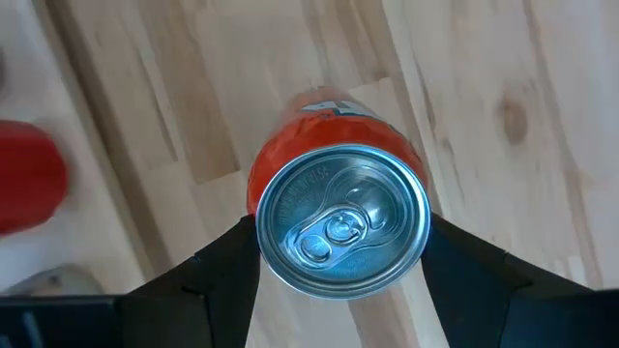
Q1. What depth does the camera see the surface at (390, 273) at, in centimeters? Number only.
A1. 9.9

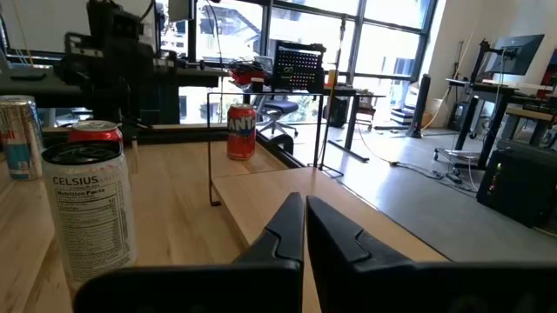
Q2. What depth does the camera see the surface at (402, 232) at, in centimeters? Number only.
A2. 35.5

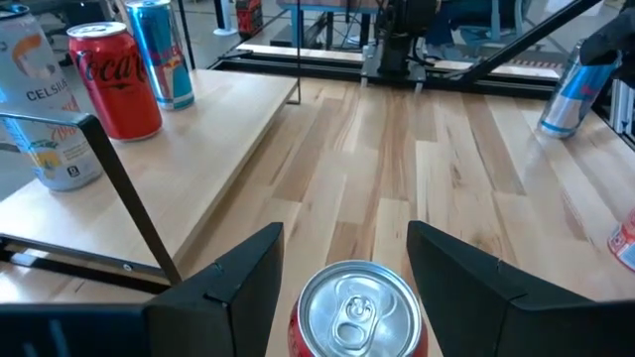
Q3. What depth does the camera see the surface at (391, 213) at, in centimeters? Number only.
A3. 36.3

